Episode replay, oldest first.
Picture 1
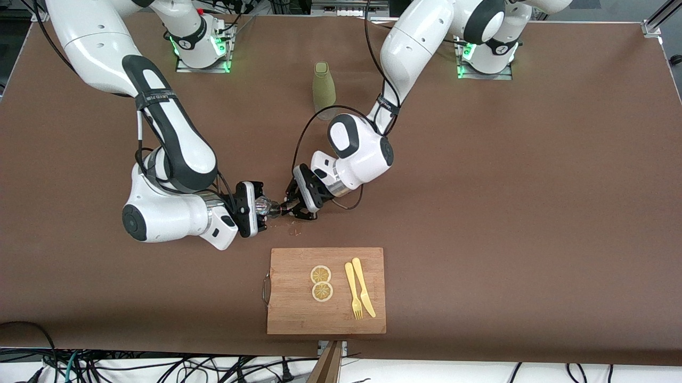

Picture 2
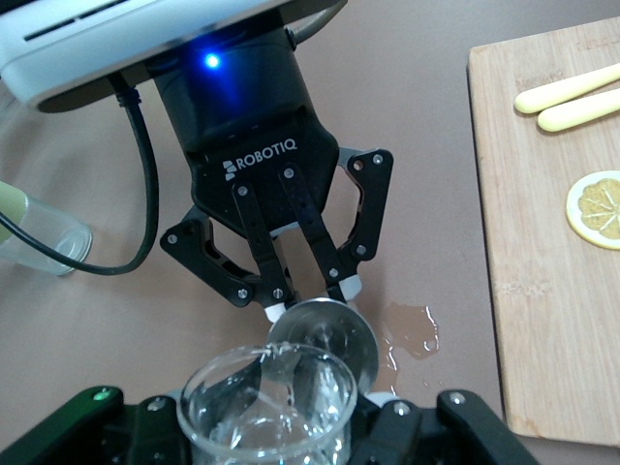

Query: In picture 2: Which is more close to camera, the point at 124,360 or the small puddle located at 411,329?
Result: The small puddle located at 411,329 is closest.
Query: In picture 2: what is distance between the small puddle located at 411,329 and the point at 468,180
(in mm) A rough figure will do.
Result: About 139 millimeters apart.
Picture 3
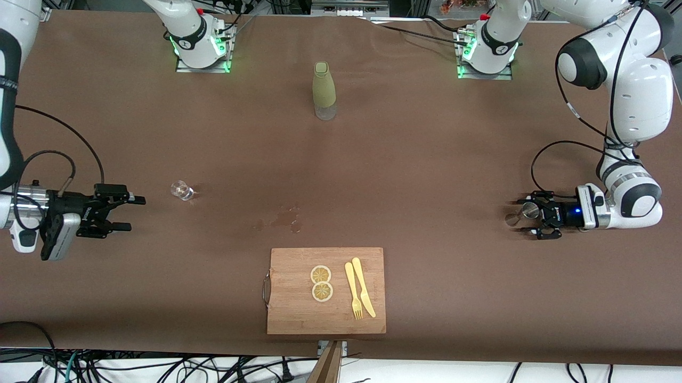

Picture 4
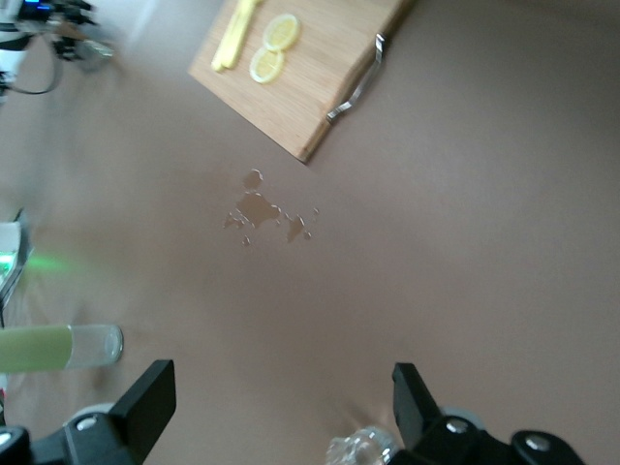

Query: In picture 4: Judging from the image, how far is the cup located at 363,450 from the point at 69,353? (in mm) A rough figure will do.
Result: My estimate is 488 millimeters.
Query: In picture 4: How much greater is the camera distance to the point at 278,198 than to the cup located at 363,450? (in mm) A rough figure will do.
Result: Roughly 129 millimeters.
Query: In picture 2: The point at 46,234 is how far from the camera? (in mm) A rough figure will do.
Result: It's 408 millimeters away.
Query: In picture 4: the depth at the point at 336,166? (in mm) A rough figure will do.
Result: Estimated at 458 millimeters.
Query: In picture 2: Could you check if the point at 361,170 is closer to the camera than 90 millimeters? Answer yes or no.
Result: no
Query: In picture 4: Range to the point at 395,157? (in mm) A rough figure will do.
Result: Looks like 415 millimeters.
